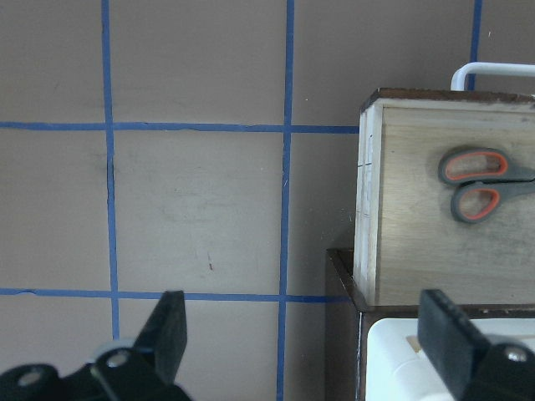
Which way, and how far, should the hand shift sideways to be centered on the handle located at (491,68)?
18.9 centimetres right
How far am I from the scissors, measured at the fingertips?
32.3 centimetres
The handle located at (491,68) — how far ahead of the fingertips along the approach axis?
24.3 centimetres
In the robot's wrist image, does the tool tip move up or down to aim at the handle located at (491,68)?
Up
